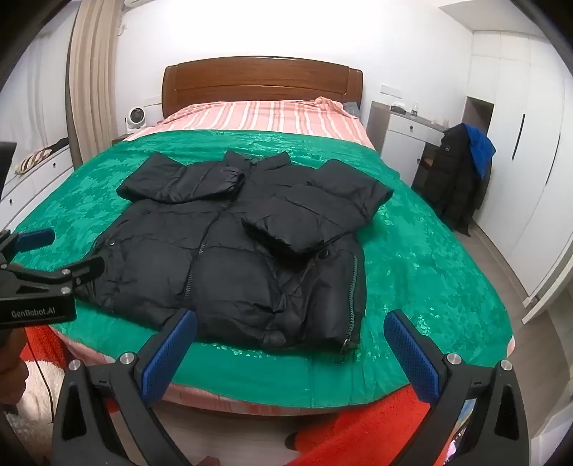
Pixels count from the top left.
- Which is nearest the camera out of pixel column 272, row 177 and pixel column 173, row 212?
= pixel column 173, row 212
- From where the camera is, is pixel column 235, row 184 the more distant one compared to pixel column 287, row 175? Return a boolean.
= False
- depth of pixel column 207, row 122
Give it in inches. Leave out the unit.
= 48.5
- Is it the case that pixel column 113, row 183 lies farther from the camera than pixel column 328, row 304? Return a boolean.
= True
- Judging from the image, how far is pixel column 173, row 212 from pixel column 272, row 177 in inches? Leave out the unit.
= 11.0
